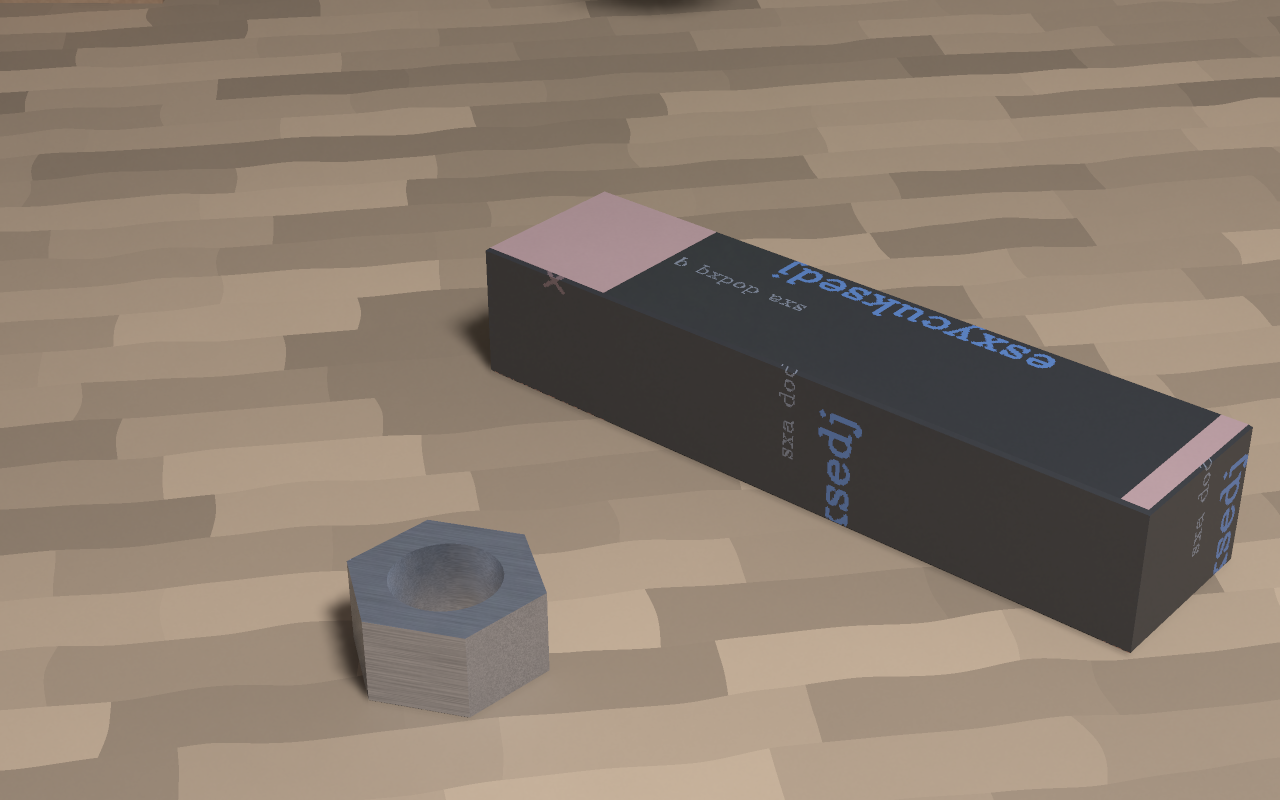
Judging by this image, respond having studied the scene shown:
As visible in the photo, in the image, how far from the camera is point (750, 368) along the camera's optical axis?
491 millimetres

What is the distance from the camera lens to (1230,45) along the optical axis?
0.76 metres

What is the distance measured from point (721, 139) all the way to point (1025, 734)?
1.004ft

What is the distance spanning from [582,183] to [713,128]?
6.0 cm

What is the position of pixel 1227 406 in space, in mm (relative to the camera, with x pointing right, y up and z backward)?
(150, -2, -539)

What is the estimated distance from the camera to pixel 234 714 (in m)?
0.43

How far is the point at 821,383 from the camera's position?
478mm

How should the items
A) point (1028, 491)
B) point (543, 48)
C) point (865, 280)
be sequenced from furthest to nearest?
point (543, 48) > point (865, 280) > point (1028, 491)

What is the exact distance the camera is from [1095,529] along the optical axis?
1.449ft

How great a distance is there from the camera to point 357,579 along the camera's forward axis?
1.442 ft

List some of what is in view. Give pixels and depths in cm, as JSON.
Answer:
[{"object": "box", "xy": [876, 413], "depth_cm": 47.0}]

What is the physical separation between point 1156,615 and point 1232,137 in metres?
0.28

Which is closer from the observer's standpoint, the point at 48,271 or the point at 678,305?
the point at 678,305

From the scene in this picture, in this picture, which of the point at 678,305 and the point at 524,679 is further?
the point at 678,305

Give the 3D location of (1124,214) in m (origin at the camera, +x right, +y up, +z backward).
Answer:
(0.147, 0.056, -0.637)

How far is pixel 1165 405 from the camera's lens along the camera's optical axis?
0.47 m

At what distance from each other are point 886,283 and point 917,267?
0.01 meters

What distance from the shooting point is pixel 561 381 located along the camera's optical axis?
53.8cm
